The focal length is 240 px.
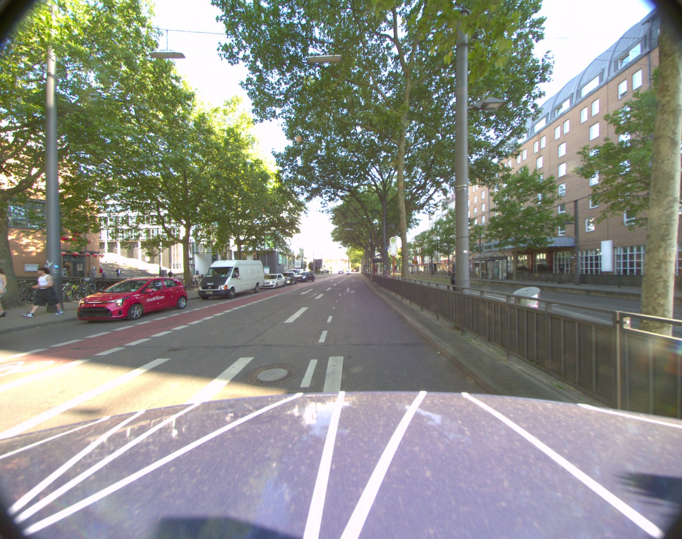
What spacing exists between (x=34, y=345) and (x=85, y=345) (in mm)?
1429

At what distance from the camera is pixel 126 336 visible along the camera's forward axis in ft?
22.1

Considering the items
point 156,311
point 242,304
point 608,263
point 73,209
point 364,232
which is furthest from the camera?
point 364,232

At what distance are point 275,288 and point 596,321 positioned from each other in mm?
21678

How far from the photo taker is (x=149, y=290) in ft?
31.4

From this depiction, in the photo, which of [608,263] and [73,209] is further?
[608,263]

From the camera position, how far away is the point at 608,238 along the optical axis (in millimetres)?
27313

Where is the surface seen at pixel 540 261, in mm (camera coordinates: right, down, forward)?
(31062, -1610, 37485)

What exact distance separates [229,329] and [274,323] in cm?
135

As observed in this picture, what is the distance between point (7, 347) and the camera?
600cm

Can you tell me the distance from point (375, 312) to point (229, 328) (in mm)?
5177

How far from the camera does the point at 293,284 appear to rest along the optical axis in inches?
1182

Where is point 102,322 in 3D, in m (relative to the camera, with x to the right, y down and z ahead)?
(-7.71, 1.62, 7.69)

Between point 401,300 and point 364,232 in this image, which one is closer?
point 401,300

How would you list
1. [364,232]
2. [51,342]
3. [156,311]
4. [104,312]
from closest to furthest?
[51,342]
[104,312]
[156,311]
[364,232]

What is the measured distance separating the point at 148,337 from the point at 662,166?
964cm

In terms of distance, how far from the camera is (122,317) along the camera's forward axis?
7954 millimetres

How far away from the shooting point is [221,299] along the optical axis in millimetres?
15581

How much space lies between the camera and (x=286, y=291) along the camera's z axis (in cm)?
2038

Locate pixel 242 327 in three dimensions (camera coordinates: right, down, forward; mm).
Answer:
(-3104, 1702, 7451)

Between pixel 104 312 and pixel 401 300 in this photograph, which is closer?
pixel 104 312

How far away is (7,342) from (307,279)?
29546 mm

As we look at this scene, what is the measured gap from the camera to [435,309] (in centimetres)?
628
